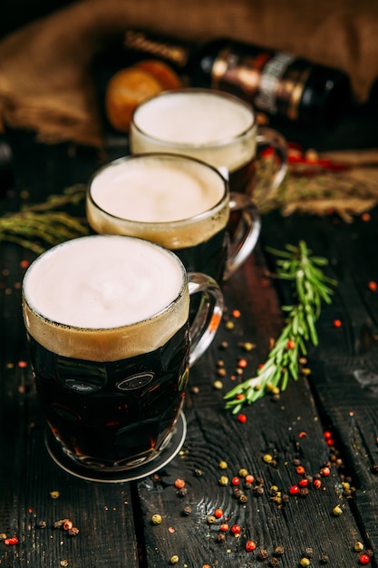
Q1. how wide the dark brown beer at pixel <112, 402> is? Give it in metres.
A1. 0.084 meters

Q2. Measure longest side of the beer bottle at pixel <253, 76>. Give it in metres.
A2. 0.217 meters

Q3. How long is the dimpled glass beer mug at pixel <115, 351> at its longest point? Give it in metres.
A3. 0.146 meters

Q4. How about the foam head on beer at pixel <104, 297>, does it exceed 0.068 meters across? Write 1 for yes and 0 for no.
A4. 1

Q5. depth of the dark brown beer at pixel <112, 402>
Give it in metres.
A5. 0.688 meters

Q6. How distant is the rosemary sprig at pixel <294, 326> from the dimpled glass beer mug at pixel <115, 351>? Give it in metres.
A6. 0.224 meters

